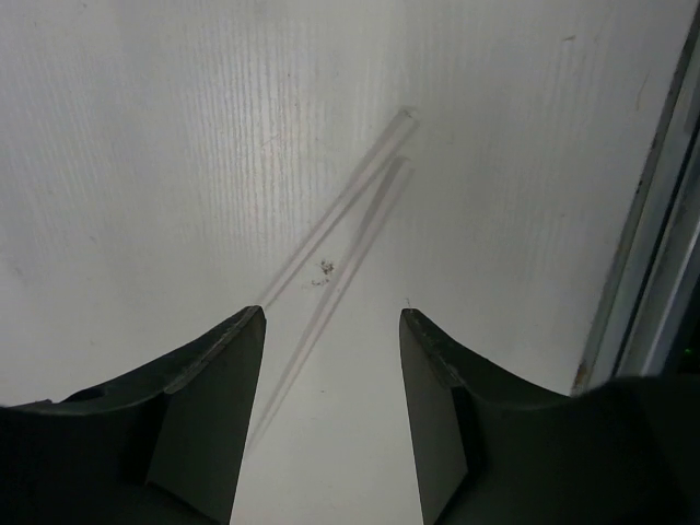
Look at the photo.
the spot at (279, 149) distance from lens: 0.200 m.
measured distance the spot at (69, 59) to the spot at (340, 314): 0.178 m.
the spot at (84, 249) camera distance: 0.240 m.
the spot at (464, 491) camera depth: 0.072 m.
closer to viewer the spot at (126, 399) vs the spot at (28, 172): The spot at (126, 399).
